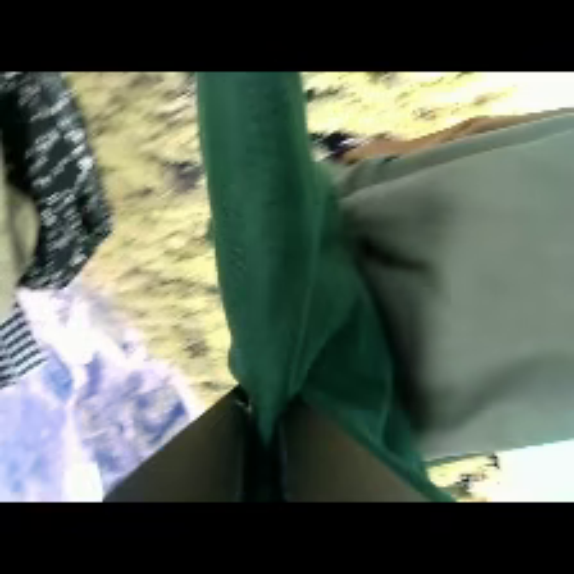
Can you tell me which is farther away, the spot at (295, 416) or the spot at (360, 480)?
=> The spot at (295, 416).
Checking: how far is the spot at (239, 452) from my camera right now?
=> ~4.9 inches.
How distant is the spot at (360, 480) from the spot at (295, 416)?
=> ~1.4 inches.
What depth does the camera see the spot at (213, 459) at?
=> ~4.5 inches.
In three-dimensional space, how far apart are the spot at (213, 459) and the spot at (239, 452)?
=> ~0.4 inches.
